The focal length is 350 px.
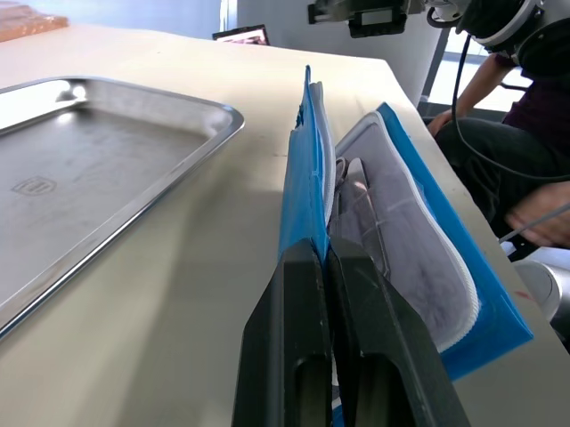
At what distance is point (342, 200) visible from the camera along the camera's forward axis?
185 mm

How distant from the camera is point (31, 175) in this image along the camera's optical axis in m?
0.25

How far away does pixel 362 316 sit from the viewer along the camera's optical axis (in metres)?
0.06

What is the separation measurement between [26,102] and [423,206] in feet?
1.13

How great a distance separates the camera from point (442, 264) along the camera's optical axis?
0.356ft

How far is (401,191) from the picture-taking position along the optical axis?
142mm

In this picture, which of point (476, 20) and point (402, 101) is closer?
point (476, 20)

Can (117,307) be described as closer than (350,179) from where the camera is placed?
Yes

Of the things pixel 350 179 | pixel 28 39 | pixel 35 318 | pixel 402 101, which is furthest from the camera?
pixel 28 39

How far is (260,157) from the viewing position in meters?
0.29

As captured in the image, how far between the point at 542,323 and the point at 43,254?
0.26 m

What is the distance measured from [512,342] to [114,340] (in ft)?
0.47

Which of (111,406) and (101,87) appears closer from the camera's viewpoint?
(111,406)

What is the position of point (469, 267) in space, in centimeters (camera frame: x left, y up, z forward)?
(-5.7, -1.6, 10.7)

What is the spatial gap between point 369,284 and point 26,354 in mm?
144

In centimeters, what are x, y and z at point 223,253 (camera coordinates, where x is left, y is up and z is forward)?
(3.4, -2.2, 19.3)

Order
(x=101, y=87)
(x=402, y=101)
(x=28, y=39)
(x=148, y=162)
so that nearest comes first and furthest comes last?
(x=148, y=162) → (x=101, y=87) → (x=402, y=101) → (x=28, y=39)

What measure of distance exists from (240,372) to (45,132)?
0.34 metres

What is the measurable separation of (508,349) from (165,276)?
5.80 inches

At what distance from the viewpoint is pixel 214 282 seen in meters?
0.18

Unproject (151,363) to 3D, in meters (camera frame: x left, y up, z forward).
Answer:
(0.053, -0.060, 0.140)

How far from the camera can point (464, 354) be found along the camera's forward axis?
10.1cm

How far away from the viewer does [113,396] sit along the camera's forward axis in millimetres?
128
